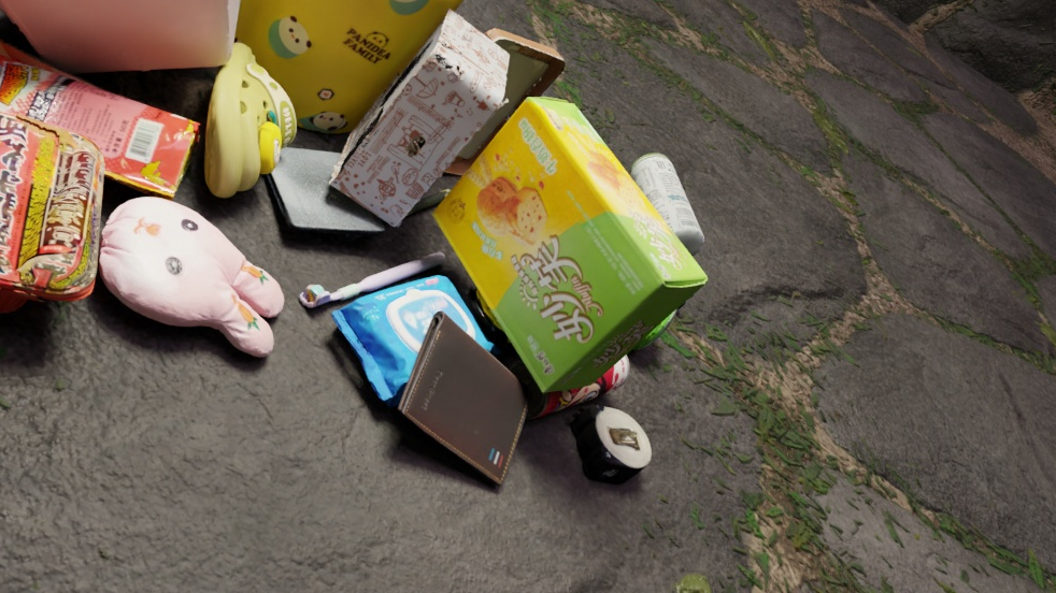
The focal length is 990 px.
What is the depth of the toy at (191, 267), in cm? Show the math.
Edge pixels: (101, 237), (284, 304)
True size ≈ 15.3 cm
Apparent size = sqrt((284 - 101)^2 + (304 - 237)^2) = 195 px
Depth = focal length * true size / apparent size = 990 * 15.3 / 195 = 77.7 cm
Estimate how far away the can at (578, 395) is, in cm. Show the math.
Edge pixels: (527, 413), (629, 370)
True size ≈ 10.4 cm
Apparent size = sqrt((629 - 527)^2 + (413 - 370)^2) = 111 px
Depth = focal length * true size / apparent size = 990 * 10.4 / 111 = 92.8 cm
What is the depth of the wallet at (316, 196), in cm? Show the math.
Edge pixels: (266, 176), (386, 228)
True size ≈ 12.4 cm
Apparent size = sqrt((386 - 266)^2 + (228 - 176)^2) = 131 px
Depth = focal length * true size / apparent size = 990 * 12.4 / 131 = 93.7 cm
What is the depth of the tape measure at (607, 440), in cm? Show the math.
Edge pixels: (575, 444), (651, 444)
True size ≈ 6.9 cm
Apparent size = 651 - 575 = 76 px
Depth = focal length * true size / apparent size = 990 * 6.9 / 76 = 89.9 cm
